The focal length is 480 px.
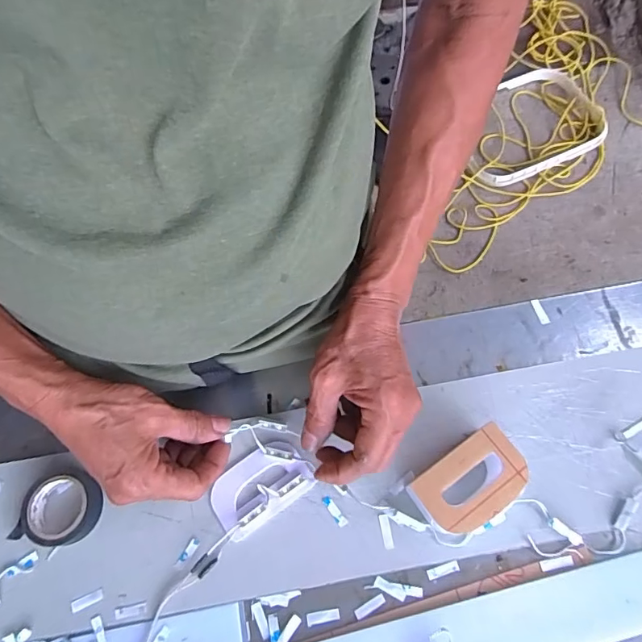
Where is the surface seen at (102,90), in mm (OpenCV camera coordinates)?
(-95, -100, 208)

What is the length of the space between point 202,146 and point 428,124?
0.18 m

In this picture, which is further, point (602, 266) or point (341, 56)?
point (602, 266)

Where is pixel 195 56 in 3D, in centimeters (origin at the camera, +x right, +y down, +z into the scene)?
(-5.0, -10.6, 19.1)

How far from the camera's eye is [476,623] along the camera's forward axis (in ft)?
1.17

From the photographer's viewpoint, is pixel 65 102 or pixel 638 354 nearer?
pixel 65 102

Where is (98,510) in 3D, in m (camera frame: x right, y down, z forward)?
(-0.185, 0.158, 0.398)

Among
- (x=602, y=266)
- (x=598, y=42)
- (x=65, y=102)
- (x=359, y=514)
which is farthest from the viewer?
(x=598, y=42)

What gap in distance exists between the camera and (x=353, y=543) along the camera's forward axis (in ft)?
1.25

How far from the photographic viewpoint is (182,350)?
0.31 metres

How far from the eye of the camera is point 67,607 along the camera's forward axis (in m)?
0.38

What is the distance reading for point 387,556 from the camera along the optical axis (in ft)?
1.23

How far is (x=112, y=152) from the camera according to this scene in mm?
220

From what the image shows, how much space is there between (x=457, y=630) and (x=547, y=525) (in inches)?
4.10

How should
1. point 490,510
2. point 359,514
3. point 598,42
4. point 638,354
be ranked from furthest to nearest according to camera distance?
point 598,42 > point 638,354 > point 359,514 > point 490,510

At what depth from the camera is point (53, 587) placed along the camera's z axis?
1.246ft

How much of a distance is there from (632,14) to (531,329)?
166.4 centimetres

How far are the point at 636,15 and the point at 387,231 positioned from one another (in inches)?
68.80

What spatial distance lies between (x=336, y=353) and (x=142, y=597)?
24.5 cm

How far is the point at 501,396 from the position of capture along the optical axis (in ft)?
1.38

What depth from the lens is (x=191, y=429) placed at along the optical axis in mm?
363

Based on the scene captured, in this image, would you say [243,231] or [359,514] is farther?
[359,514]

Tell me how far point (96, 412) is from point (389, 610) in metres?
0.26
